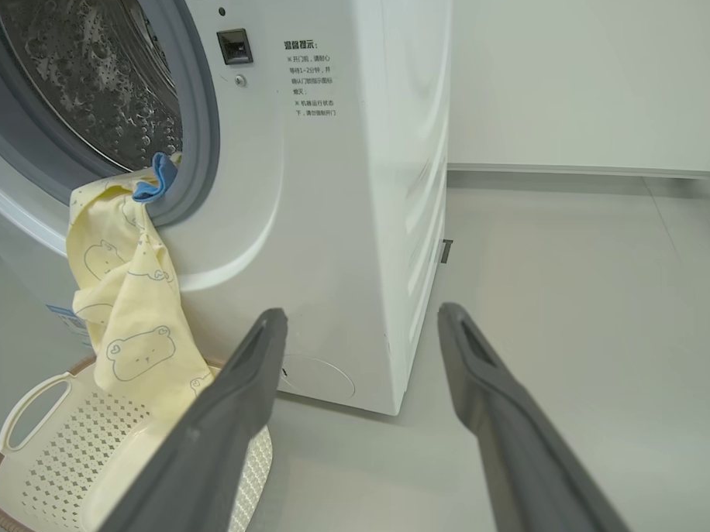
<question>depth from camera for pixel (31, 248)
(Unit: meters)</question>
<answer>0.49 meters</answer>
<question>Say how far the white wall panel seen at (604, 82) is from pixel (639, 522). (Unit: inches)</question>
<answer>27 inches</answer>
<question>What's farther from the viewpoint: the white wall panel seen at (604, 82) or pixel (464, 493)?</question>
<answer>the white wall panel seen at (604, 82)</answer>
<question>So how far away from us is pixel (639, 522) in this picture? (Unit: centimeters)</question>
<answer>40 centimeters</answer>
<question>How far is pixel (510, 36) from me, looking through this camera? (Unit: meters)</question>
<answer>0.67 meters</answer>
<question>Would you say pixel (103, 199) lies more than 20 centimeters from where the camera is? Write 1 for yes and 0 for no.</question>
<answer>1</answer>
